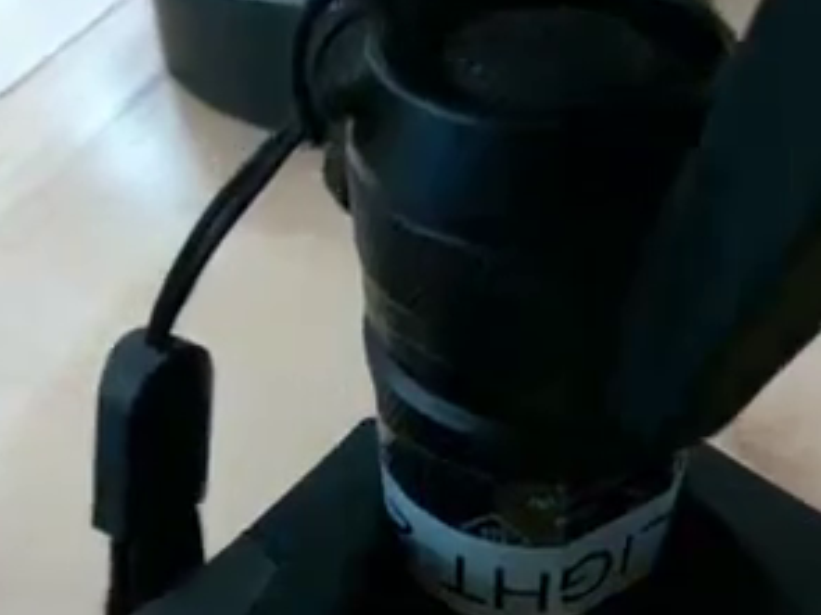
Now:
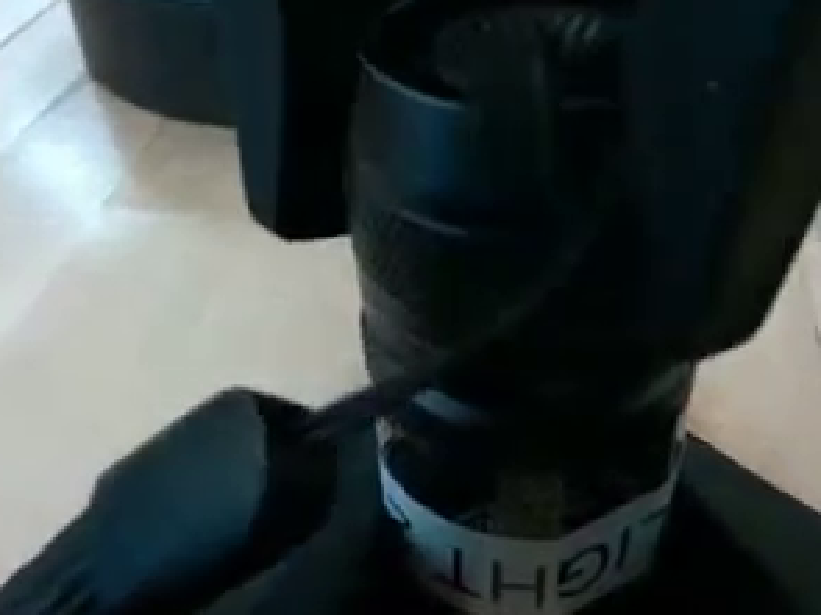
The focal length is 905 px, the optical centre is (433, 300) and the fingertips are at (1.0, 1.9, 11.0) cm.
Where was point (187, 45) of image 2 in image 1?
[261, 46]
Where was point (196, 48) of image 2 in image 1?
[276, 48]
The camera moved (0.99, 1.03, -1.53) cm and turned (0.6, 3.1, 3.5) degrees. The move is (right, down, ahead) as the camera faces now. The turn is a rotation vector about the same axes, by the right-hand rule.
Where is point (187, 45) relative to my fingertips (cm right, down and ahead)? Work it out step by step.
In image 1: (261, 46)
Lens distortion: small
Without the rotation = (261, 46) rotated by (-0.6, -3.1, -3.5) degrees = (195, 66)
Shift in y = 66 - 45 = 21 px
Pixels from centre = 66 - 300 = -234 px
Depth = (focal length * move down - pixels from centre * move ahead) / shift = (905 * 1.03 - (-234) * (-1.53)) / 21 = (932.15 - 358.02) / 21 = 574.13 / 21 = 27.3 cm
Right of the camera = (x - centre x) * depth / focal length = (187 - 433) * 27.3 / 905 = -7.4 cm
Down from the camera = (y - centre y) * depth / focal length = (45 - 300) * 27.3 / 905 = -7.7 cm
From the fingertips = (right, down, depth) - fingertips = (-7.4, -7.7, 27.3) - (1.0, 1.9, 11.0) = (-8.4, -9.6, 16.3) cm
Between the fingers? no
